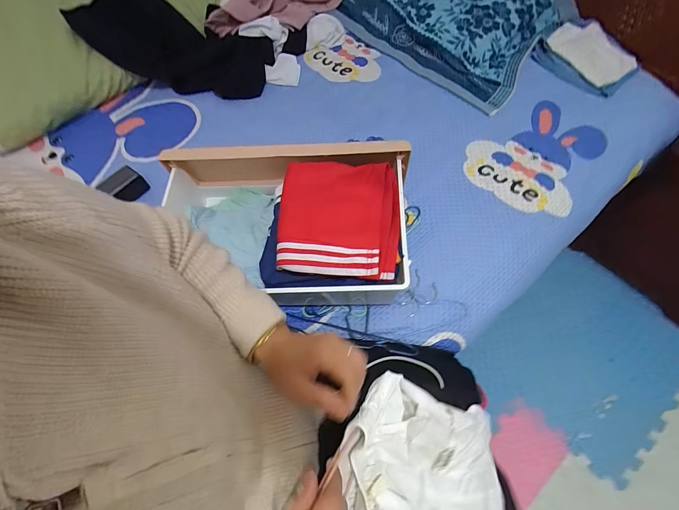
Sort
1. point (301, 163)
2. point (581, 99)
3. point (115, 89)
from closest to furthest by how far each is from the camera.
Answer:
point (301, 163)
point (581, 99)
point (115, 89)

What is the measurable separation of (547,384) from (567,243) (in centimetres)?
49.0

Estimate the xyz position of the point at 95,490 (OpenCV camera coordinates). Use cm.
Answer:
(-10.9, 10.5, 13.7)

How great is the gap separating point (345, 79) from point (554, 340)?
97.8 centimetres

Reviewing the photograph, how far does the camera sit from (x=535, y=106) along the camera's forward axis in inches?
28.62

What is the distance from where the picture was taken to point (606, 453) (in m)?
0.842

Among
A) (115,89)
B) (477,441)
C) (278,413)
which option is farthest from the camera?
(115,89)

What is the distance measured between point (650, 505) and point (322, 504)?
1.043m

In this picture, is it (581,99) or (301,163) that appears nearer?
(301,163)

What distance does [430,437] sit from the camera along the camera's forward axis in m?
0.416

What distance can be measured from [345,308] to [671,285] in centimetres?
102.3

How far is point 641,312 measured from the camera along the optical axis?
0.968m

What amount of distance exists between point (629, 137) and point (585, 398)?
0.710 meters

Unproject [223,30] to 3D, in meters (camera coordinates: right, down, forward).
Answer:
(-0.297, -0.574, 0.788)

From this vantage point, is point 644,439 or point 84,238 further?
point 644,439

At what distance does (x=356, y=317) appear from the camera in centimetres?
58.1

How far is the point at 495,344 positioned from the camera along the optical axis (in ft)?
3.184

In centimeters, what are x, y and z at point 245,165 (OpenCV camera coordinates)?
(-18.0, -17.2, 59.0)

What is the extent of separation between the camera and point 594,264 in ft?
3.340

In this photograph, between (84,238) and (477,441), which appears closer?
(84,238)

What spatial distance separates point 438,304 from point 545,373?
61.9 centimetres

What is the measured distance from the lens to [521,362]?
0.947m

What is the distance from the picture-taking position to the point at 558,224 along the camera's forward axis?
650 mm
